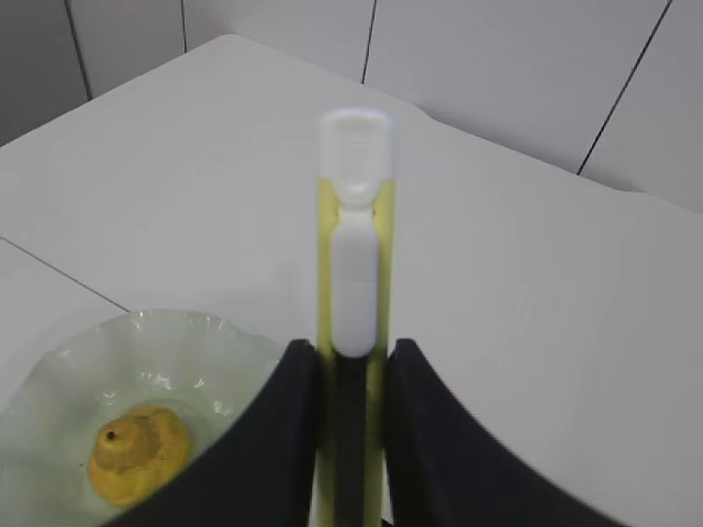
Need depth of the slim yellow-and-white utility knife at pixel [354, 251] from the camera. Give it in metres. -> Around 0.100 metres.
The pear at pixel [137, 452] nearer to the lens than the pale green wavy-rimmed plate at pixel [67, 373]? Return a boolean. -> True
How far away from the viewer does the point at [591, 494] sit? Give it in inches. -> The camera is 19.2 inches from the point at [591, 494].
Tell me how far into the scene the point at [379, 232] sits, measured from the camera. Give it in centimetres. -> I'd say 10.1 centimetres.
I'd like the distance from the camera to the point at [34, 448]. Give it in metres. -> Looks like 0.424 metres.
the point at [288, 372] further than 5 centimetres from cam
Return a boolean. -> True
